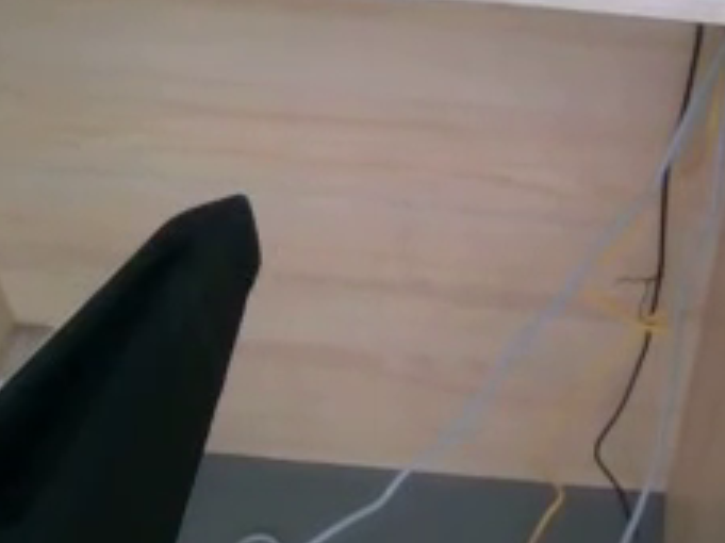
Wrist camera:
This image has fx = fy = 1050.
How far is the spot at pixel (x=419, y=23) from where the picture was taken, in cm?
The spot at pixel (x=419, y=23) is at a depth of 77.2 cm.
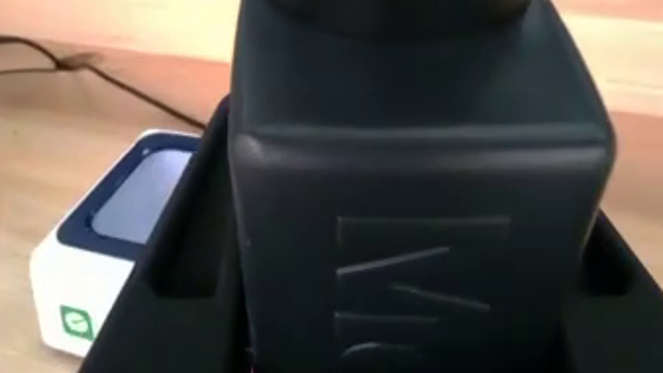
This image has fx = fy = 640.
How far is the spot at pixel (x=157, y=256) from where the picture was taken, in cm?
The spot at pixel (x=157, y=256) is at a depth of 8.6 cm.
